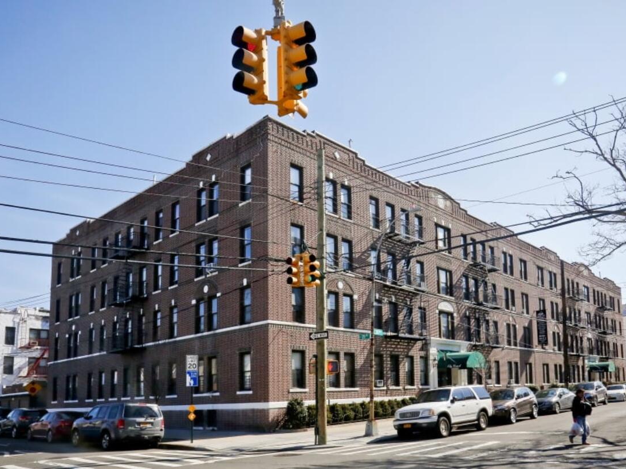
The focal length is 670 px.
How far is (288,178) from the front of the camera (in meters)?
32.0

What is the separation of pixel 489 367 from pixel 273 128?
991 inches

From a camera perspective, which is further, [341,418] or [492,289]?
[492,289]

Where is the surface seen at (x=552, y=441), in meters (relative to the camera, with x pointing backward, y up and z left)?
(-20.01, -6.19, -7.17)

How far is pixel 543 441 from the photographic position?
19.9 meters

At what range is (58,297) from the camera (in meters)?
51.8

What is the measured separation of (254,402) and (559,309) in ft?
139

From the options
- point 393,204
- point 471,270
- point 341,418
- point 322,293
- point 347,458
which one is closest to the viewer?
point 347,458

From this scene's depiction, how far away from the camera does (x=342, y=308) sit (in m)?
33.7

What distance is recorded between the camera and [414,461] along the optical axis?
15934 mm

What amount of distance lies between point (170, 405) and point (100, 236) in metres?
15.6

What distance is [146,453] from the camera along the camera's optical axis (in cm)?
2155

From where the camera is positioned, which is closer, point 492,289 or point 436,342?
point 436,342

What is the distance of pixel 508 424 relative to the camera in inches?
1100

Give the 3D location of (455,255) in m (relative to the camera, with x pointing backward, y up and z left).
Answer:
(-44.58, -1.43, -9.48)

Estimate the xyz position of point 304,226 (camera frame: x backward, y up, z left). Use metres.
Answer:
(-32.35, 0.37, 0.38)

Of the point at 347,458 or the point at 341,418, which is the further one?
the point at 341,418

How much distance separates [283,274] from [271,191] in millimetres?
3819

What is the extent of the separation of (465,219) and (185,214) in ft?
66.6

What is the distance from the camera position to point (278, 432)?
28222 millimetres

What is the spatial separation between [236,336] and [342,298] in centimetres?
587

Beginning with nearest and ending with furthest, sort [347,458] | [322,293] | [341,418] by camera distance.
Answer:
[347,458] < [322,293] < [341,418]

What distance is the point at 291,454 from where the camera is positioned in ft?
65.0
